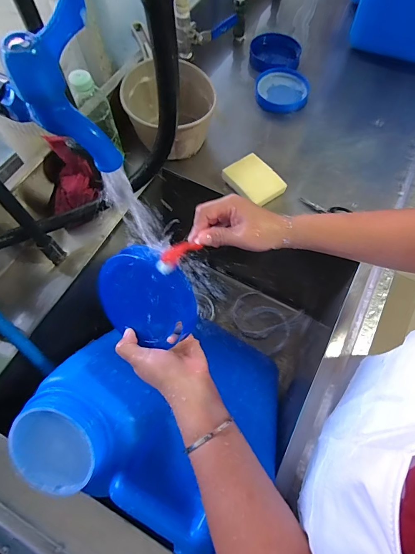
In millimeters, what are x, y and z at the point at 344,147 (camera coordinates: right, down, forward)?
(294, -275, 686)

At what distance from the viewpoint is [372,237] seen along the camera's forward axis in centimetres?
37.9

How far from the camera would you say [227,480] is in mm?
310

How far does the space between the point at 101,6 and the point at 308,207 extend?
1.824 feet

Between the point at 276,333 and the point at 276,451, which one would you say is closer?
the point at 276,451

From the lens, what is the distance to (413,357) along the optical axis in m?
0.287

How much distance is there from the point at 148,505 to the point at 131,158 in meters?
0.598

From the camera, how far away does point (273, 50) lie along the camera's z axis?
78.8 cm

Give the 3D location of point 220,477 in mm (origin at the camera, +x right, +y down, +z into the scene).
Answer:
(14, 192, 311)

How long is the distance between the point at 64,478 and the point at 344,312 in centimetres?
46.7

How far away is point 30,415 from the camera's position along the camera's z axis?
38.0 centimetres

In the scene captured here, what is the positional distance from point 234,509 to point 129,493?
0.137 m

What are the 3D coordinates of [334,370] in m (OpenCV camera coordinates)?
(0.201, 0.147, 0.504)

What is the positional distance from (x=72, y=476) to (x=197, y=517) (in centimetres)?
15.5

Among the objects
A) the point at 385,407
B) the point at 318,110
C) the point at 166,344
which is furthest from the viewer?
the point at 318,110

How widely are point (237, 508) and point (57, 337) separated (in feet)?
1.460

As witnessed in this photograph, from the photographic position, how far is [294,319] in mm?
883

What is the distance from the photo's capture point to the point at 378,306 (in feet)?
1.742

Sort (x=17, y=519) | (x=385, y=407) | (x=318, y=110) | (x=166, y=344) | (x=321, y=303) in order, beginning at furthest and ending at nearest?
1. (x=321, y=303)
2. (x=318, y=110)
3. (x=17, y=519)
4. (x=166, y=344)
5. (x=385, y=407)

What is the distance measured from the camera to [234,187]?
626 mm

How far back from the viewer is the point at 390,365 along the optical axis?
0.319m

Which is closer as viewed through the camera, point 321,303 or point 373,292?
point 373,292

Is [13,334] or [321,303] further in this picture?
[321,303]
